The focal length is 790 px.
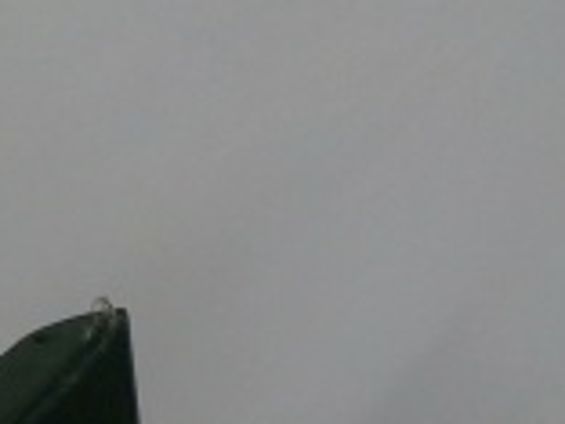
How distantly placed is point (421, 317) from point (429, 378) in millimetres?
20

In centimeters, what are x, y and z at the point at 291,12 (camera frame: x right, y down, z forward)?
(0.5, -7.7, 32.0)

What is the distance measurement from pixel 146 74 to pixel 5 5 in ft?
0.273

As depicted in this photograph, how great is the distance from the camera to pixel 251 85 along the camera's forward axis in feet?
0.966

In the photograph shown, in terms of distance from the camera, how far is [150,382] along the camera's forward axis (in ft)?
0.710

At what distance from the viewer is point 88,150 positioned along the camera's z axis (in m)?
0.283

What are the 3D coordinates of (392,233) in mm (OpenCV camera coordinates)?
(34, 7, 238)

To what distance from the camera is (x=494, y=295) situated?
218mm

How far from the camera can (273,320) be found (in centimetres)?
22.4

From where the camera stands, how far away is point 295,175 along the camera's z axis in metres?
0.261

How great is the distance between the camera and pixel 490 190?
0.802ft

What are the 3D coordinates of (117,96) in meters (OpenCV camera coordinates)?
(-0.058, -0.041, 0.300)

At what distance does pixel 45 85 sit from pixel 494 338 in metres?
0.194

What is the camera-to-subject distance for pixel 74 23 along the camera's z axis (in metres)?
0.335

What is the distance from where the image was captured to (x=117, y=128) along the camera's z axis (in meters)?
0.288

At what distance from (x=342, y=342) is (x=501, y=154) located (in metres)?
0.087

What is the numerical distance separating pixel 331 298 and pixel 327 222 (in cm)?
2.9
